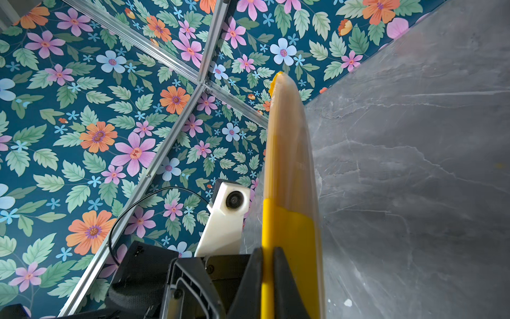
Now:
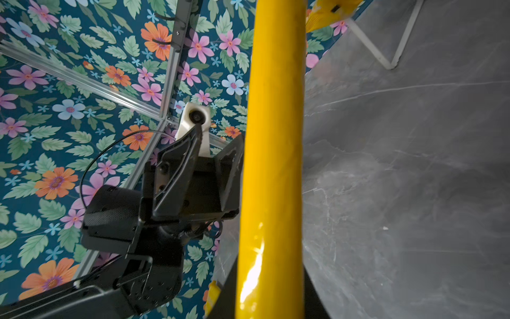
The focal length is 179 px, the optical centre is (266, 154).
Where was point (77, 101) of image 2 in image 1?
[119, 54]
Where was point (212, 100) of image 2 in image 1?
[255, 67]
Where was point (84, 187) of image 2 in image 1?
[123, 144]
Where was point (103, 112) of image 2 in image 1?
[143, 68]
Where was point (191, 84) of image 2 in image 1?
[235, 46]
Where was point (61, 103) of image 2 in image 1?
[104, 54]
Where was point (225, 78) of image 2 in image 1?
[276, 43]
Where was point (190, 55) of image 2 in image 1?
[238, 8]
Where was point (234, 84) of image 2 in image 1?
[284, 52]
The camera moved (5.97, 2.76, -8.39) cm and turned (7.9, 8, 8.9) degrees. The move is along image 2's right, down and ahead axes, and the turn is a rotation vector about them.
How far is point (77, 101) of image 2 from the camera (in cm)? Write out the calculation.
Same point in image 1: (119, 54)
Lens distortion: small, but non-square pixels can throw off triangulation
Estimated depth ≈ 72.3 cm
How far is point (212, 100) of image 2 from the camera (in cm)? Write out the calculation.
Same point in image 1: (255, 67)
Lens distortion: small, but non-square pixels can throw off triangulation
Estimated depth ≈ 77.5 cm
